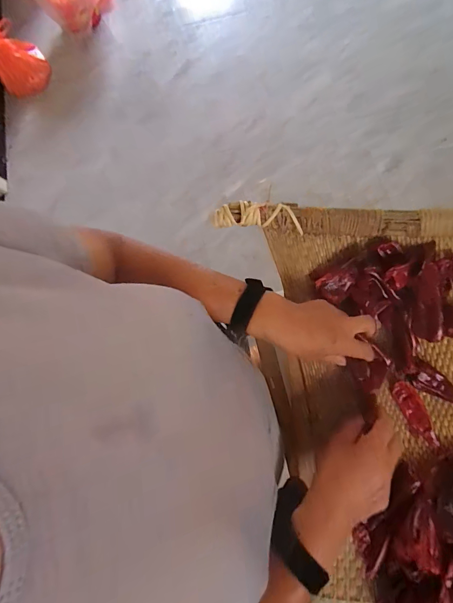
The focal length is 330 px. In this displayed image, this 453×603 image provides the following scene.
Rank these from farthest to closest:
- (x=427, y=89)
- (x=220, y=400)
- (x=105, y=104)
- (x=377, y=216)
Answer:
(x=105, y=104) → (x=427, y=89) → (x=377, y=216) → (x=220, y=400)

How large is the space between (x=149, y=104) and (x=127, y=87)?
5.48 inches

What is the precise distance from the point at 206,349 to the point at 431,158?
1.457 metres

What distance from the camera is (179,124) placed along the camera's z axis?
145.1cm

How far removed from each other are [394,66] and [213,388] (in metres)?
1.764

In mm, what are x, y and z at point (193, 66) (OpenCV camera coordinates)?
(-141, -1101, 1386)

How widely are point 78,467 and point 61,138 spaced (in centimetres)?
174.2

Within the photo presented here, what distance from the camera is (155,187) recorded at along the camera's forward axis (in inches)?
60.52

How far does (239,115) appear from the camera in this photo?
4.468 feet

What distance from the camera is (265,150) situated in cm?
137.5

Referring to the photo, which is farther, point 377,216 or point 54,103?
point 54,103

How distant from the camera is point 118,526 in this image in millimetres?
189

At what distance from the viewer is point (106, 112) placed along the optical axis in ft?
5.041

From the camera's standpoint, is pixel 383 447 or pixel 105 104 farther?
pixel 105 104

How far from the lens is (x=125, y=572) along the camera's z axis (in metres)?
0.185

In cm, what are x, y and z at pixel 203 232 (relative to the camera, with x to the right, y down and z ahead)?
(-7.3, -30.2, 131.9)

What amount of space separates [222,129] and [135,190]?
49.8cm

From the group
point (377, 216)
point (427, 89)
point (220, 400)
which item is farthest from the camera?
point (427, 89)

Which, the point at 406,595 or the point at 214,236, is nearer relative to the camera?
the point at 406,595

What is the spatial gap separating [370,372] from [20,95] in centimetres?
182.5

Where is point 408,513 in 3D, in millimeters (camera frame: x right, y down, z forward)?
(229, 250, 419)

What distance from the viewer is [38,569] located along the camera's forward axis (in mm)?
163

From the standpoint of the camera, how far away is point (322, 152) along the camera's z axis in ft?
4.279
